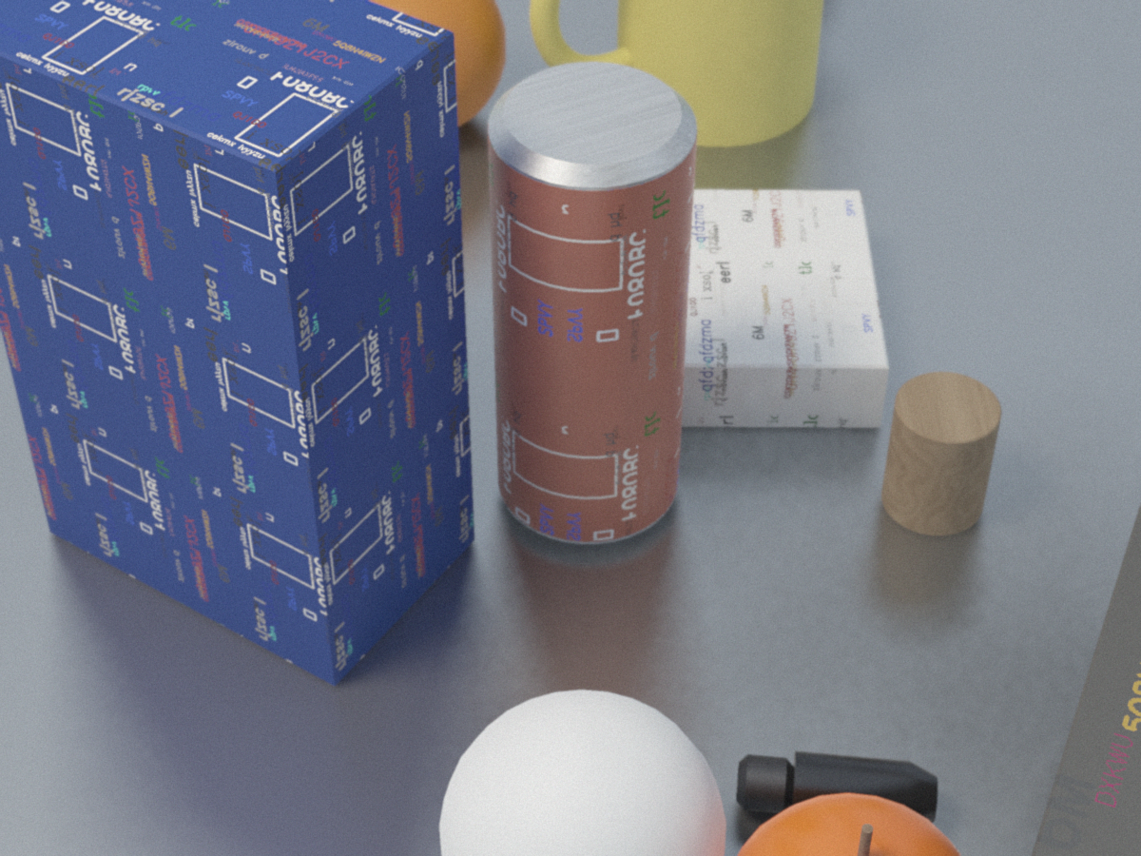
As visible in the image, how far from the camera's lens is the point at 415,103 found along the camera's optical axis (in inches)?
18.98

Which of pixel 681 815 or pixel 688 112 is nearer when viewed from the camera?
pixel 681 815

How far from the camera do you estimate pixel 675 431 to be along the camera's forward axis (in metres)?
0.59

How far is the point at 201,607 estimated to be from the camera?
57.8 cm

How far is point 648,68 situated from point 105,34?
0.943 ft

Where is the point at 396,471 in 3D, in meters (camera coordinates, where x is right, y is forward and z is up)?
(-0.045, 0.544, -0.011)

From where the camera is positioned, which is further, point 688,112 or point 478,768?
point 688,112

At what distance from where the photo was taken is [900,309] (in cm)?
67.8

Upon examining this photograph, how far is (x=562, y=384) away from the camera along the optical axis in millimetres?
555

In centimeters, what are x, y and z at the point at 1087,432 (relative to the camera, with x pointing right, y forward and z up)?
(15.7, 63.6, -0.1)

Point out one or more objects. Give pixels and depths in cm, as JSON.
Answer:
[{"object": "plug", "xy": [831, 776], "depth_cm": 51.9}, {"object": "box", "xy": [241, 303], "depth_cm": 48.0}]

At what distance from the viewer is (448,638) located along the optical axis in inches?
22.63

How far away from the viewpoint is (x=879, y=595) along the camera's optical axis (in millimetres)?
587

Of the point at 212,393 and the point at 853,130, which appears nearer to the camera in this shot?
the point at 212,393

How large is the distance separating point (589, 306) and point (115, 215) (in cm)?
12.2

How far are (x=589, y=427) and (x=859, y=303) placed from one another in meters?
0.12

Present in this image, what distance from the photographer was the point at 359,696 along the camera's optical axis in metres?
0.56

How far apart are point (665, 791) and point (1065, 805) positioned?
0.298ft
